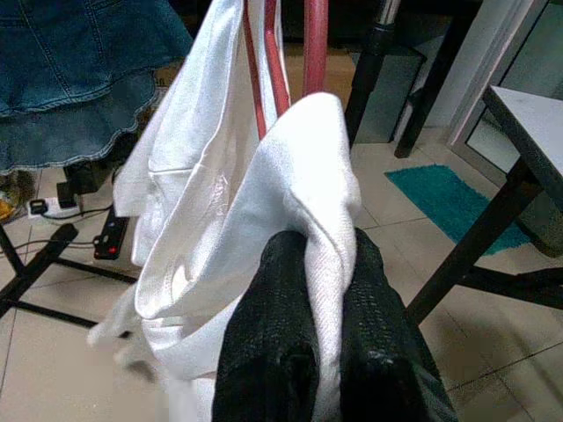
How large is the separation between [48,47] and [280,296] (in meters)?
0.59

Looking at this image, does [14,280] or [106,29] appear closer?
[106,29]

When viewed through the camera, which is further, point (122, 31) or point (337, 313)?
point (122, 31)

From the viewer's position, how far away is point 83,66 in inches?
20.71

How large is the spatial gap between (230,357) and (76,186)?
1.26m

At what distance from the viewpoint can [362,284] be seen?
0.07 meters

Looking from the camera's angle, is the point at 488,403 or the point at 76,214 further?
the point at 76,214

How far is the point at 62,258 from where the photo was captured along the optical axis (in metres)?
0.99

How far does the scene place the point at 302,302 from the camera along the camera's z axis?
0.06 m

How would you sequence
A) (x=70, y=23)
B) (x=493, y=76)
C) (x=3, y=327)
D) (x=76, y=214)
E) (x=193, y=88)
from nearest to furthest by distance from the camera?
(x=193, y=88) < (x=70, y=23) < (x=3, y=327) < (x=76, y=214) < (x=493, y=76)

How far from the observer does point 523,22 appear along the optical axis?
132.0cm

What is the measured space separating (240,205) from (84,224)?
3.798ft

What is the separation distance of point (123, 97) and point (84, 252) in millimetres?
601

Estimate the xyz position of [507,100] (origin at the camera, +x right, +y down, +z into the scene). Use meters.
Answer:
(0.232, -0.109, 0.361)

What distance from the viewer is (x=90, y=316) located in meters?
0.89

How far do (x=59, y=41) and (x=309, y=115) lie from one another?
0.57m

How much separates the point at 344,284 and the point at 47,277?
43.61 inches

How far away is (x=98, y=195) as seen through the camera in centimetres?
118.4

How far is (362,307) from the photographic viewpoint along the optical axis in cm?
6.2

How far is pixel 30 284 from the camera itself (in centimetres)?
92.0

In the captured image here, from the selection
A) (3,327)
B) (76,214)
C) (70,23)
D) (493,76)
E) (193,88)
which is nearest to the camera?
(193,88)

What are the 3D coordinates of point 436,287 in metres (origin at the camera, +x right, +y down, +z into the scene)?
(0.234, 0.122, 0.529)

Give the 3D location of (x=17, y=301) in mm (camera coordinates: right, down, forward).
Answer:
(-656, 235, 880)
